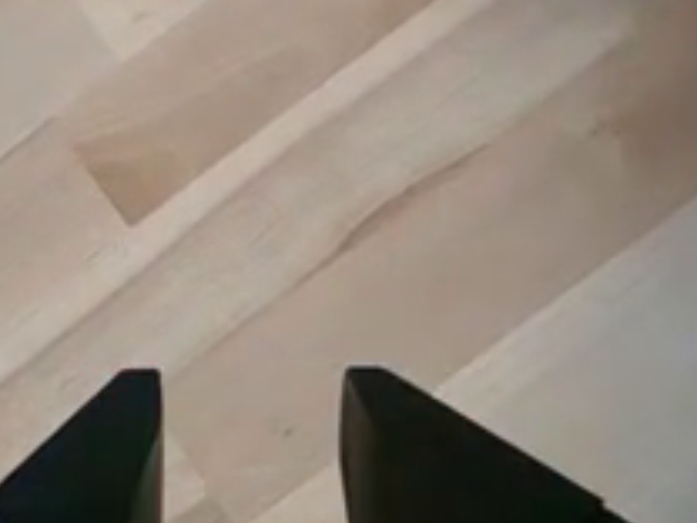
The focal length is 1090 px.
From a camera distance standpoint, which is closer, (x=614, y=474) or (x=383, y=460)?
(x=383, y=460)

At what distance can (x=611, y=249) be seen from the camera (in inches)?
12.89

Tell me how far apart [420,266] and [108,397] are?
0.777 feet

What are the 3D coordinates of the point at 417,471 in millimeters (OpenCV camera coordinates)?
(5, 16, 85)

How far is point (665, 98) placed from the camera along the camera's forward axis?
1.101 feet

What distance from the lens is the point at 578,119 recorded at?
1.101 feet

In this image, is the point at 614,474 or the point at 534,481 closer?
the point at 534,481

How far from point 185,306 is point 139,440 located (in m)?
0.248

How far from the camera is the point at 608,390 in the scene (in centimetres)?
31.9

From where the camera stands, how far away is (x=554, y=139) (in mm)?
335

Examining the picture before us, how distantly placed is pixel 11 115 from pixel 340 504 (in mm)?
163

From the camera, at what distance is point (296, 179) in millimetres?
337

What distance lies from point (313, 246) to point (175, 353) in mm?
53

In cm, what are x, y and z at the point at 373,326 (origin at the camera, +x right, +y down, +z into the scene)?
(0.6, 1.9, 32.6)

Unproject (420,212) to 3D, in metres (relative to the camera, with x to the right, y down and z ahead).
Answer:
(0.020, -0.015, 0.332)

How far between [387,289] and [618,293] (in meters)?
0.064

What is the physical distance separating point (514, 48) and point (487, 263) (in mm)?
67

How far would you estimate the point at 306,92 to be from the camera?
343 millimetres

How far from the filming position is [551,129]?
33.6 centimetres

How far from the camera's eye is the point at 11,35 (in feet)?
1.159
